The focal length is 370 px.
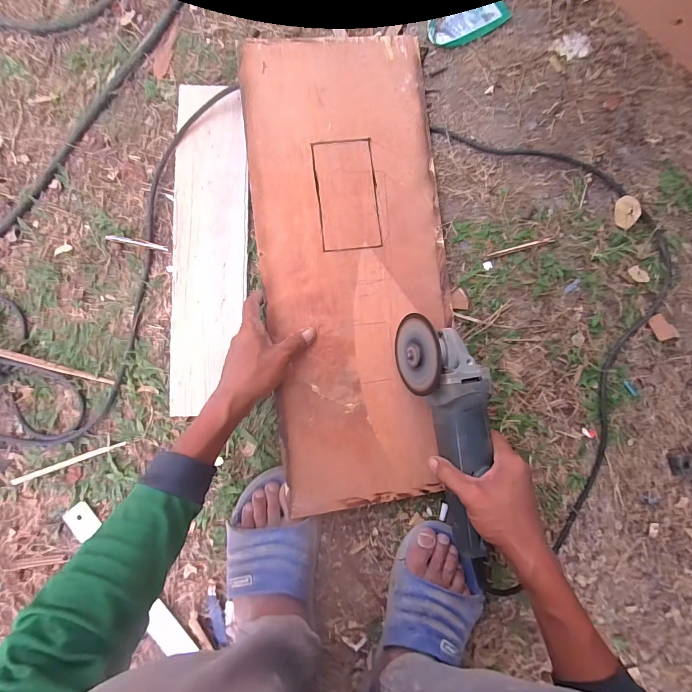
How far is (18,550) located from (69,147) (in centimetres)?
55.6

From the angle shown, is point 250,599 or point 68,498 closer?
point 250,599

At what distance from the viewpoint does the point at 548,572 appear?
1.146 feet

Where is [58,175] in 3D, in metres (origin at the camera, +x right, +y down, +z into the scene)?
(-0.401, -0.237, 0.513)

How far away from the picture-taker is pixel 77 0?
1.738 feet

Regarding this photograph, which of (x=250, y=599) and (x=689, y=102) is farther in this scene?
(x=689, y=102)

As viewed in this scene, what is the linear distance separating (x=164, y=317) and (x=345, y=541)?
15.45 inches

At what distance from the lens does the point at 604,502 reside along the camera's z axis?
0.508 m

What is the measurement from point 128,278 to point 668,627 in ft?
2.880

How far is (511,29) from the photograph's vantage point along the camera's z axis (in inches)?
20.71

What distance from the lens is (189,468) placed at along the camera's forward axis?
1.141 ft

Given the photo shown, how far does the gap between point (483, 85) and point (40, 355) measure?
71.8 centimetres

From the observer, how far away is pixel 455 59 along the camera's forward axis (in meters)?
0.525

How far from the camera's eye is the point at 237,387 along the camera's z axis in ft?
1.261

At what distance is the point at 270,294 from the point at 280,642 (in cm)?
35.9

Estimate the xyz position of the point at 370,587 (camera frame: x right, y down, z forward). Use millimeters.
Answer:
(33, 325, 496)

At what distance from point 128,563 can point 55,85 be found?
2.085ft

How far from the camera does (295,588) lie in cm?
44.2

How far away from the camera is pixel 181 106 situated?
514 mm

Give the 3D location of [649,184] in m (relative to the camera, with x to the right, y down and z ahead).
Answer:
(0.421, -0.223, 0.511)

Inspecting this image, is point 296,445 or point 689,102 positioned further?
point 689,102
